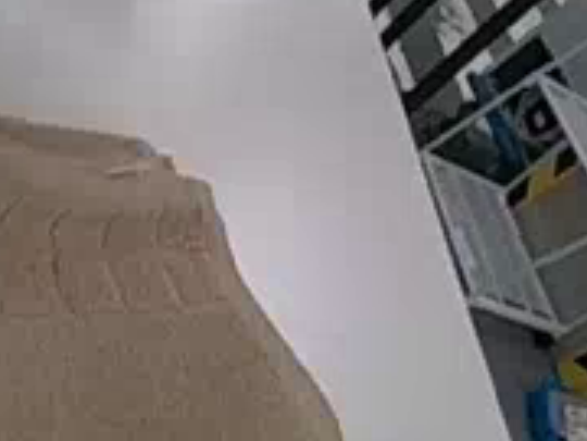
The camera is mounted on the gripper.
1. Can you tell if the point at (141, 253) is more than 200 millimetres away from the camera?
Yep
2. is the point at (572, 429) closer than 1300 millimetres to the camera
Nope
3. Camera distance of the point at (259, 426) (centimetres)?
31.6 centimetres
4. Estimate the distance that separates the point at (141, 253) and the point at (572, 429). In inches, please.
74.7 inches
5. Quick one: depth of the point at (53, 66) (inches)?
15.6 inches
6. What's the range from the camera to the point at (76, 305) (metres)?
0.293 metres
